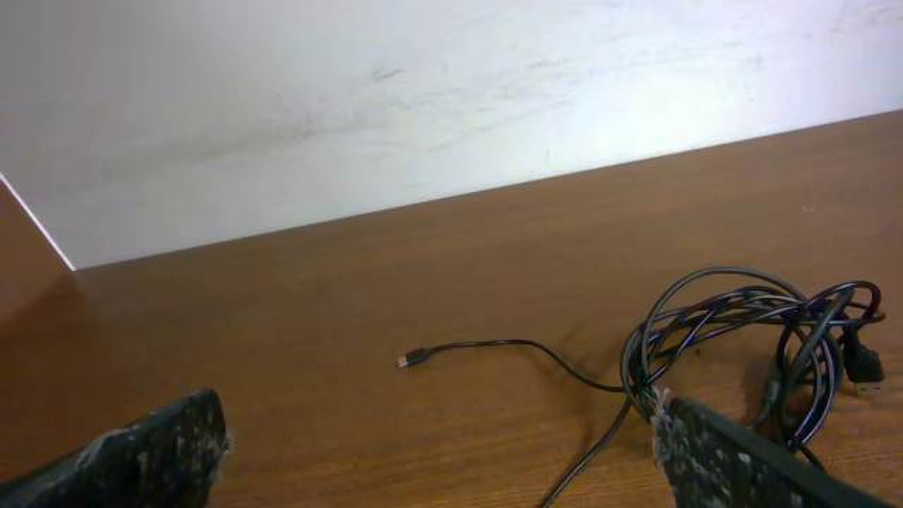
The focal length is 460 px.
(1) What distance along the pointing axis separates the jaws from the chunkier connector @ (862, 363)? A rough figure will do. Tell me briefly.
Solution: Estimated 14 centimeters.
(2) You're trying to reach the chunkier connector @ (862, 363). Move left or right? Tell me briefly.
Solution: Confirmed: right.
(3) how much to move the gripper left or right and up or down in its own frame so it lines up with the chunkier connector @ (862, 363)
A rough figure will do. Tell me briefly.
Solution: Move 23 centimeters right and 10 centimeters down.
